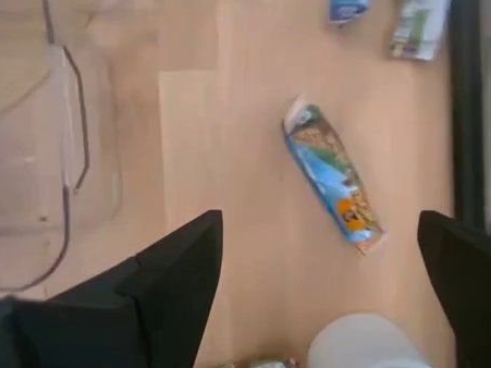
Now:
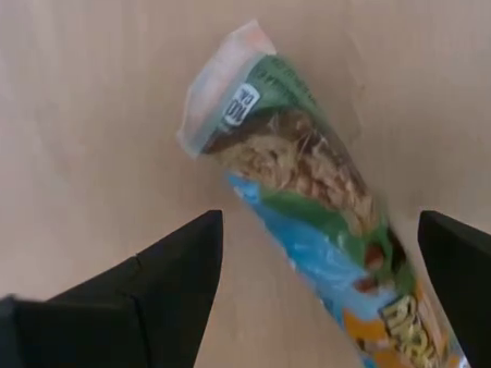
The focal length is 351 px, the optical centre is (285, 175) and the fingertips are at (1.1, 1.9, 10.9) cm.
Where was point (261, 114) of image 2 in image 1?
[310, 121]
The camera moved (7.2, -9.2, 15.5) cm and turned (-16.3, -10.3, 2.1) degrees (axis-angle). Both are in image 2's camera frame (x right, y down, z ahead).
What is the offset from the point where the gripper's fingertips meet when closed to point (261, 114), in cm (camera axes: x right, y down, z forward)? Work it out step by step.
In image 1: (310, 121)
Lens distortion: small
With the camera's turn undone = (310, 121) rotated by (16.3, 10.3, -2.1) degrees = (377, 5)
Shift in x = 377 - 261 = 116 px
Pixels from centre = 377 - 285 = 92 px
Depth = (focal length * move right - pixels from centre * move ahead) / shift = (351 * 7.2 - 92 * 15.5) / 116 = (2527.2 - 1426) / 116 = 1101.2 / 116 = 9.5 cm
Right of the camera = (x - centre x) * depth / focal length = (261 - 285) * 9.5 / 351 = -0.6 cm
Down from the camera = (y - centre y) * depth / focal length = (114 - 175) * 9.5 / 351 = -1.7 cm
Offset = (right, down, depth) - fingertips = (-0.6, -1.7, 9.5) - (1.1, 1.9, 10.9) = (-1.7, -3.6, -1.4) cm
Would closing now pinch that exact spot? no
